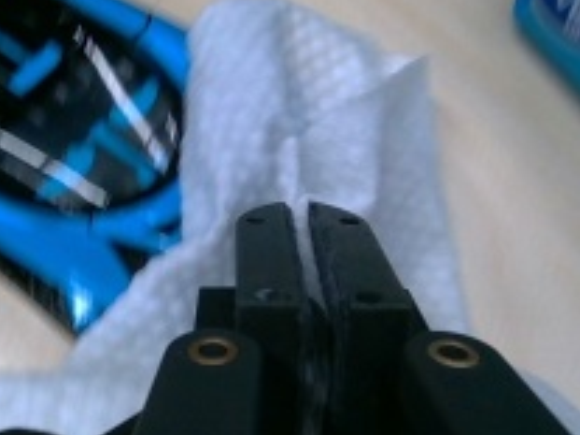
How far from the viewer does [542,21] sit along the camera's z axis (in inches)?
5.74

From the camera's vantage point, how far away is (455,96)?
0.495 ft

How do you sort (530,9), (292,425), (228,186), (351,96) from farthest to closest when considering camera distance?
(530,9) > (351,96) > (228,186) > (292,425)

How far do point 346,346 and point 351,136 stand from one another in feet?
0.18

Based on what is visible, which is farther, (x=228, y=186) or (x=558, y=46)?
(x=558, y=46)

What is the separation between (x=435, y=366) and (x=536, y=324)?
0.07m

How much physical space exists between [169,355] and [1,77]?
0.335 ft

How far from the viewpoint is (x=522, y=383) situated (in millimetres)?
64

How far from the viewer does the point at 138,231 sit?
121 millimetres

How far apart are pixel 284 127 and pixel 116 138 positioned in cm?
4.5

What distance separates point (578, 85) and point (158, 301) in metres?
0.11

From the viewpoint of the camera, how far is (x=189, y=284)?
0.10m

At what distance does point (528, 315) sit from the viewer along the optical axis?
125mm

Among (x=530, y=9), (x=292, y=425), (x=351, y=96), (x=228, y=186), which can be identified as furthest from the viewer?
(x=530, y=9)

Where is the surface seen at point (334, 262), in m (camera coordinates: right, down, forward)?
(0.006, 0.006, 0.082)

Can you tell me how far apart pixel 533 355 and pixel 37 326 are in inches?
3.90

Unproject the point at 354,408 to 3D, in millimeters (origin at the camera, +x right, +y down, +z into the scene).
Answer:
(7, 23, 74)

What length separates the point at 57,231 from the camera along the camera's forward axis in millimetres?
128

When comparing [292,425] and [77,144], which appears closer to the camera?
[292,425]

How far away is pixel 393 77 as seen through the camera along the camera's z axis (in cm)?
13.9

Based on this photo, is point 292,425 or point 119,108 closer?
point 292,425

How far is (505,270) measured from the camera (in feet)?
0.42

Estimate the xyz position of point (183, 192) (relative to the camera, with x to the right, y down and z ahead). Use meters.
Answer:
(-0.021, -0.005, 0.119)
